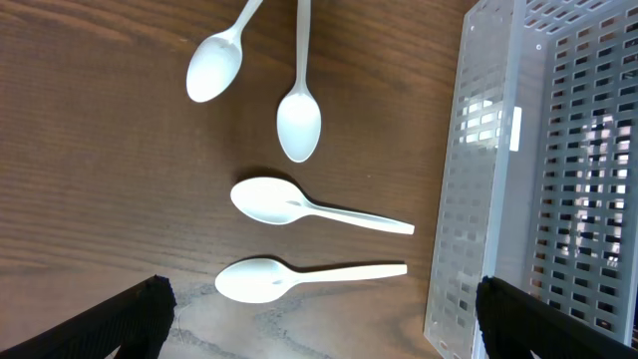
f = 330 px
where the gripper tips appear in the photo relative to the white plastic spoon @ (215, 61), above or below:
below
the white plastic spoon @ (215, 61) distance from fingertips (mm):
228
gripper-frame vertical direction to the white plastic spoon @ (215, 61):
up
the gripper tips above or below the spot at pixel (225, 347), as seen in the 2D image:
above
